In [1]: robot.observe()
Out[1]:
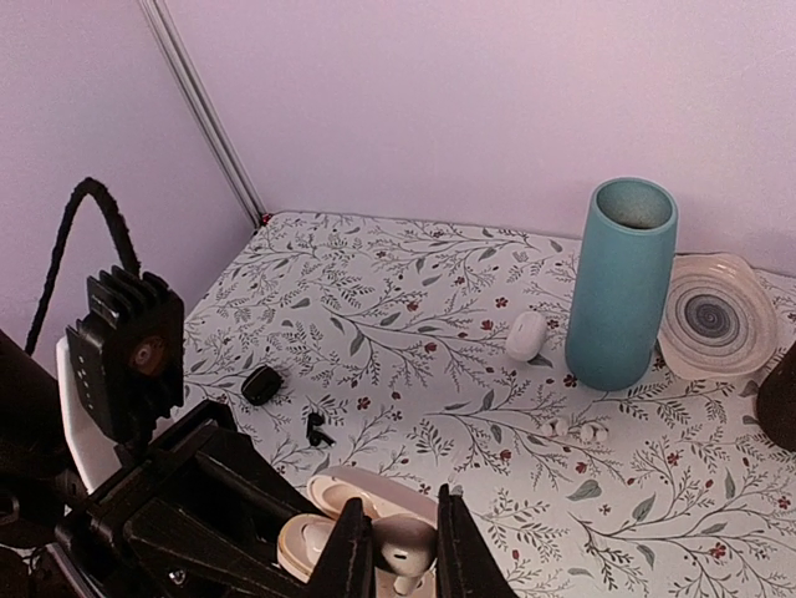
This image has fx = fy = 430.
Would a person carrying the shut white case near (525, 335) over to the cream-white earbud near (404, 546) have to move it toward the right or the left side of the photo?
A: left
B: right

A

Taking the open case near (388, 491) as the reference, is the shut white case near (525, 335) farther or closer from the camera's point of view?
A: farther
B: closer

A

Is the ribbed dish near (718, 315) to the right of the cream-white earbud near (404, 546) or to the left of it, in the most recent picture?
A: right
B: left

A

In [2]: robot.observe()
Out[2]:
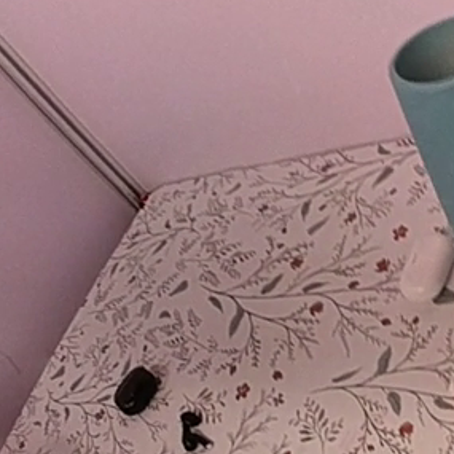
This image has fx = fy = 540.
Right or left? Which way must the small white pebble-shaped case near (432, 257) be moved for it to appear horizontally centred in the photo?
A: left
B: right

A

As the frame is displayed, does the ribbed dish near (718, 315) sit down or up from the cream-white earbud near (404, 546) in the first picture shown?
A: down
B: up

B

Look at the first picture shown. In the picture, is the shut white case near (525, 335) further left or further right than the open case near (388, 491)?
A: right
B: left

A

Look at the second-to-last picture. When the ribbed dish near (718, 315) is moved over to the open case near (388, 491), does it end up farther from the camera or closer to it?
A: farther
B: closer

B

